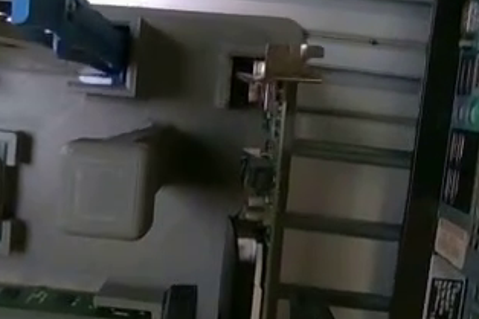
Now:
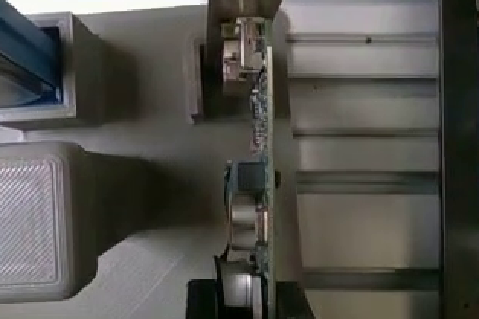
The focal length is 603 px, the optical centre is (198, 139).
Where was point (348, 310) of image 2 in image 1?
[326, 249]
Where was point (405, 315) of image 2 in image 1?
[370, 258]
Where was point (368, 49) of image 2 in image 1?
[371, 49]
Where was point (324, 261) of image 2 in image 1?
[310, 210]
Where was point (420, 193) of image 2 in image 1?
[395, 166]
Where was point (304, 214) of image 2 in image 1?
[297, 172]
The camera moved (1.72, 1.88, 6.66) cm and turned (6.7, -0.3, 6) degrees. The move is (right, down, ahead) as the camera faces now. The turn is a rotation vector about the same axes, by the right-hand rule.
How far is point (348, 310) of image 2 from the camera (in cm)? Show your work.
Same point in image 1: (326, 249)
Lens distortion: small
Without the rotation = (326, 249) rotated by (-6.7, 0.3, -6) degrees = (348, 309)
Shift in y = 309 - 310 = -1 px, too small to triangulate
Estimated depth ~ 24.9 cm
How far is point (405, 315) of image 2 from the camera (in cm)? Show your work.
Same point in image 1: (370, 258)
Lens distortion: small
Without the rotation = (370, 258) rotated by (-6.7, 0.3, -6) degrees = (394, 314)
Shift in x = 394 - 405 = -11 px
Pixels from centre = 394 - 198 = 196 px
Depth = (focal length * move right - pixels from centre * move ahead) / shift = (603 * 1.72 - 196 * 6.66) / (-11) = (1037.16 - 1305.36) / (-11) = -268.2 / (-11) = 24.4 cm
